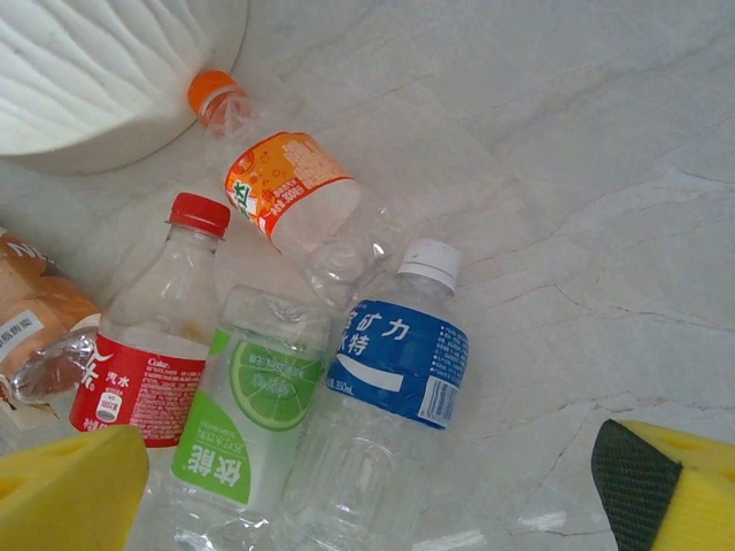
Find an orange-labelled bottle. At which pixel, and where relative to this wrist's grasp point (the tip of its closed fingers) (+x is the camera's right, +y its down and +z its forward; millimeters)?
(287, 189), offset (-37, -77, 124)

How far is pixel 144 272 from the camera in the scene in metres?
0.243

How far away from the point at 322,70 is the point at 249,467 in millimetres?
232

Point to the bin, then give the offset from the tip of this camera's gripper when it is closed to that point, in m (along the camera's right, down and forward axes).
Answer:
(103, 69), offset (-0.122, -0.132, 0.115)

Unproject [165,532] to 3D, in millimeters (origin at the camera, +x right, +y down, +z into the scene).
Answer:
(-104, 135, 237)

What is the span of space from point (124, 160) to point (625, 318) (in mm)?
313

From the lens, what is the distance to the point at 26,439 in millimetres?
270

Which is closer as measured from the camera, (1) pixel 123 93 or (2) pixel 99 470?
(2) pixel 99 470

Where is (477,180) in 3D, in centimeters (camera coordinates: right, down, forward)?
(6.8, -5.7, 26.5)

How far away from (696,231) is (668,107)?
0.242ft

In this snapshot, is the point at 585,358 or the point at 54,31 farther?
the point at 585,358

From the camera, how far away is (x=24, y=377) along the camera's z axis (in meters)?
0.220

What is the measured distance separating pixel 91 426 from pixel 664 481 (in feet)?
0.746

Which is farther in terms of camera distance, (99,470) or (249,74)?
(249,74)

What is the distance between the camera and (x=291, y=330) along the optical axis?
21.8 centimetres

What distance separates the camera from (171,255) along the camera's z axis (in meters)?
0.245

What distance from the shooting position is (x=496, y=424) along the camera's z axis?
0.821ft

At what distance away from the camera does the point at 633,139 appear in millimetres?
258

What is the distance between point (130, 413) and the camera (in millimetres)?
211
